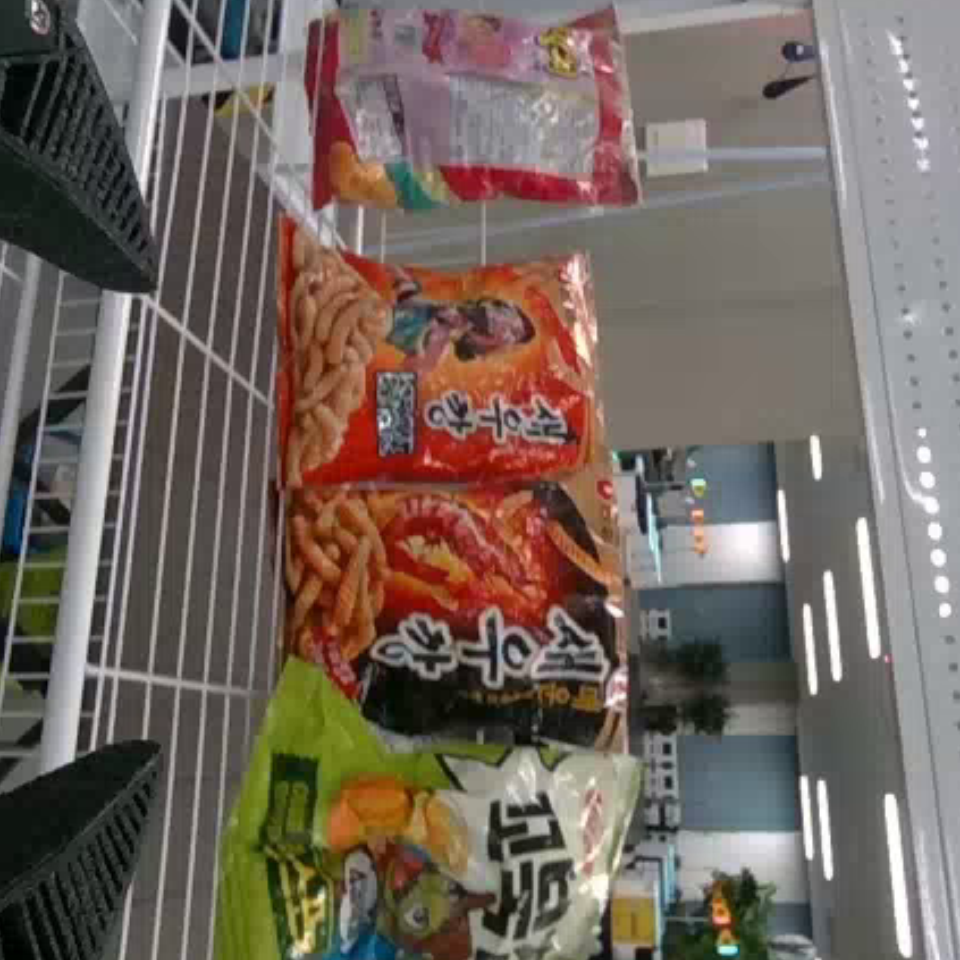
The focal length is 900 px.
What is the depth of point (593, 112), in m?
0.599
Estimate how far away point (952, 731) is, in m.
0.495
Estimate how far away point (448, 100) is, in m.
0.580
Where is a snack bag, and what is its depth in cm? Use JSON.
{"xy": [445, 107], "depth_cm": 58.1}
